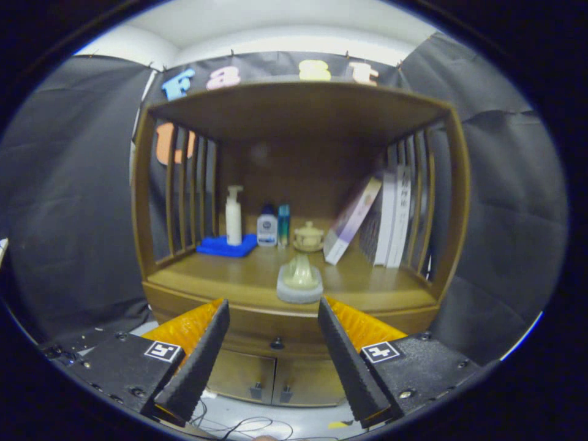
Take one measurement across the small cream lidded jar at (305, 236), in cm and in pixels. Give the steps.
True span ≈ 8.3 cm
Opposite edges: (293, 235), (323, 238)
Span in pixels = √((323 - 293)² + (238 - 235)²) = 30 px
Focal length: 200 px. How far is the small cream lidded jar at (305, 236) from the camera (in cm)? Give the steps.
Distance from the camera = focal length × true span / span in pixels = 200 × 8.3 / 30 = 55.3 cm
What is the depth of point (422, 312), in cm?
21.9
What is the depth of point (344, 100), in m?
0.260
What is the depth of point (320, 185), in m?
0.570
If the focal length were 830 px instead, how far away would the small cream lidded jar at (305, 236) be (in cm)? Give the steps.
Distance from the camera = focal length × true span / span in pixels = 830 × 8.3 / 30 = 229.6 cm
